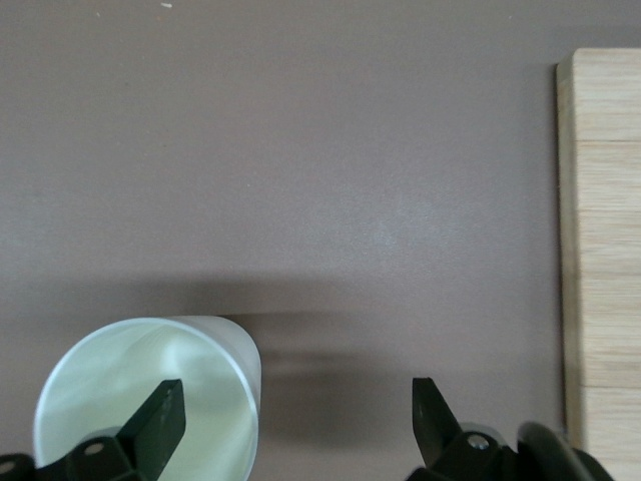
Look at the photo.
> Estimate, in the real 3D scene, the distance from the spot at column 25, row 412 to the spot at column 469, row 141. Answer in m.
About 0.288 meters.
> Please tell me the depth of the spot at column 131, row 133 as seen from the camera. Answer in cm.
I'd estimate 21.8 centimeters.
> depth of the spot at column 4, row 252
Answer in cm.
Close to 21.3 centimeters.
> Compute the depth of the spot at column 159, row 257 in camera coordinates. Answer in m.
It's roughly 0.215 meters from the lens.
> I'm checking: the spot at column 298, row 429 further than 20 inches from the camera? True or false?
false
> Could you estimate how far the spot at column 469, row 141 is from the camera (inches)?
I'd estimate 8.7 inches.
